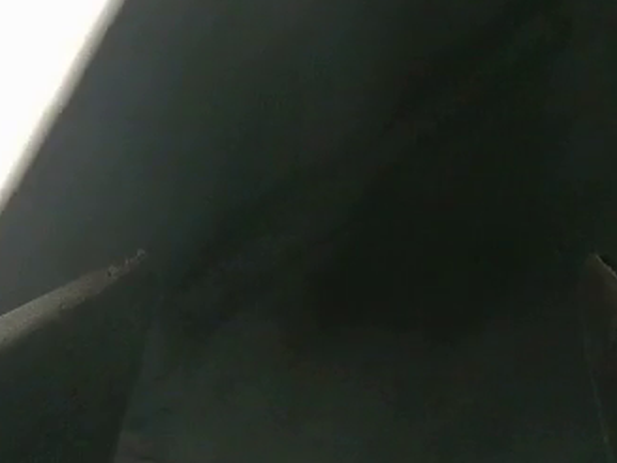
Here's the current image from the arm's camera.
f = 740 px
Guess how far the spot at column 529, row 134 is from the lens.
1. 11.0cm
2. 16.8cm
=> 2
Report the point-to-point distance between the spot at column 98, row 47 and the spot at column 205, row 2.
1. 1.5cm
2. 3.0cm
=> 2
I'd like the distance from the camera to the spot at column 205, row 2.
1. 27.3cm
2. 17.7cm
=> 2
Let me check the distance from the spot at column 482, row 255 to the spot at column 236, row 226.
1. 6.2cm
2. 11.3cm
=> 1
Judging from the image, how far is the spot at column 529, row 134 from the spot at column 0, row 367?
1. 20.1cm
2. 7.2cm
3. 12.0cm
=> 3
